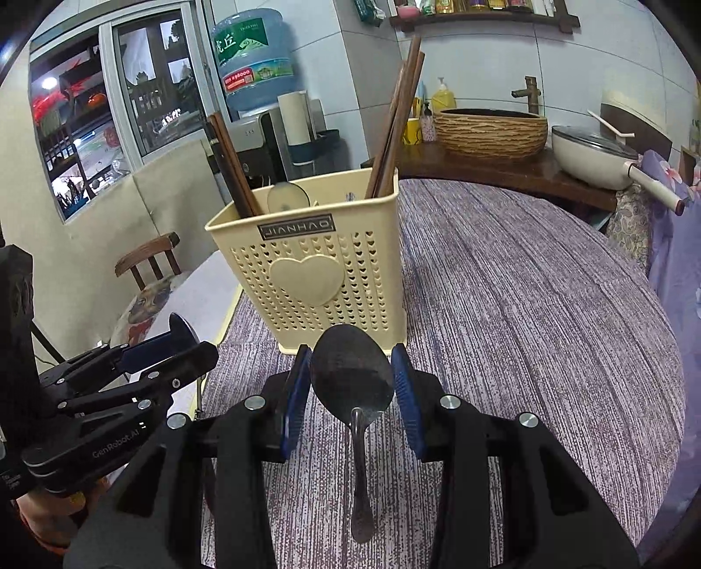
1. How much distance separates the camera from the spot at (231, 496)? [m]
0.043
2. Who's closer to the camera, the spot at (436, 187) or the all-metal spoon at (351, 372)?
all-metal spoon at (351, 372)
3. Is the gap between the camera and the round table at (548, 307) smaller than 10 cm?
No
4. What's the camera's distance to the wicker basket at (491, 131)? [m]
0.551
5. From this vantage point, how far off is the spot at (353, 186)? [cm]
21.3
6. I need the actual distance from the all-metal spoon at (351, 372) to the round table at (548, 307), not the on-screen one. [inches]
10.0
